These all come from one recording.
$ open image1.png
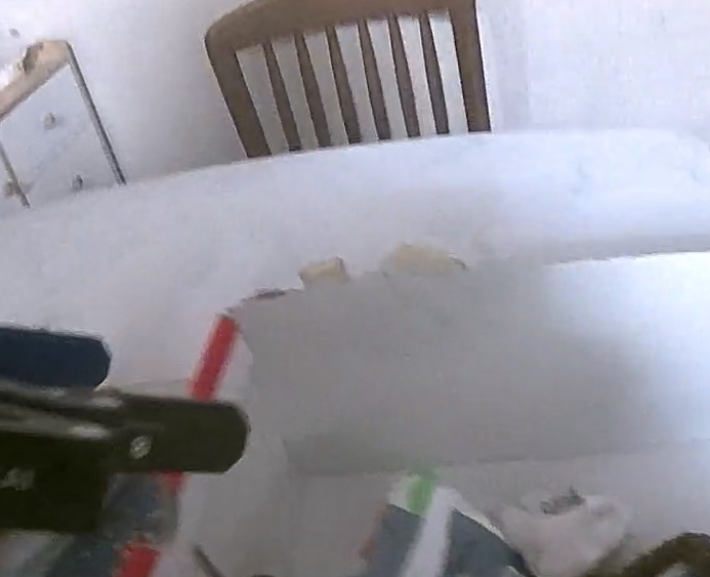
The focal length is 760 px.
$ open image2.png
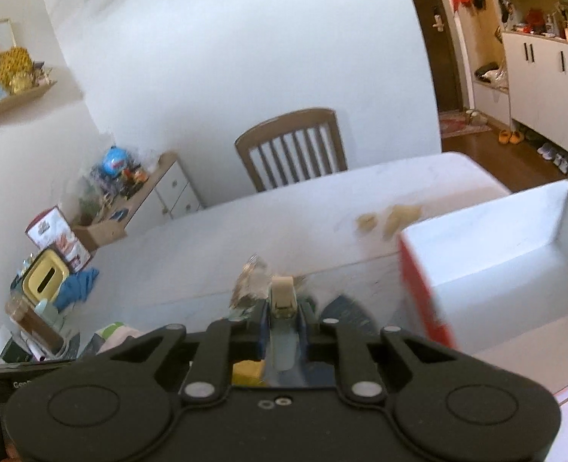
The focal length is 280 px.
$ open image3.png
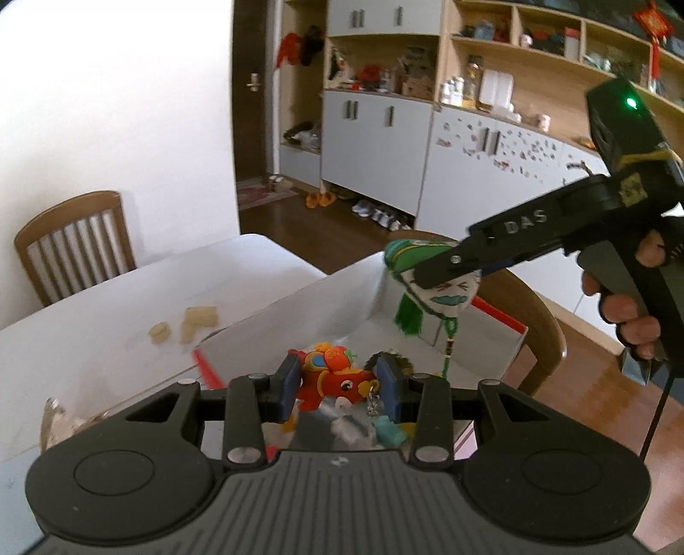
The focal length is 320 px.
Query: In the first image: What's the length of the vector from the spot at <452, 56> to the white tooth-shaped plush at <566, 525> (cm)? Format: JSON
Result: {"estimate_cm": 108}
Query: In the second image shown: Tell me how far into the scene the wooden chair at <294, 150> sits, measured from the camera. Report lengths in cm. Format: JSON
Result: {"estimate_cm": 129}
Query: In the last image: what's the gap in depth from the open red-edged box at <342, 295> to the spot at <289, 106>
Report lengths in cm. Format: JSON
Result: {"estimate_cm": 232}
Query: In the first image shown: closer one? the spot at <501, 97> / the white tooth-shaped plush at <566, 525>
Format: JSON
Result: {"estimate": "white tooth-shaped plush at <566, 525>"}
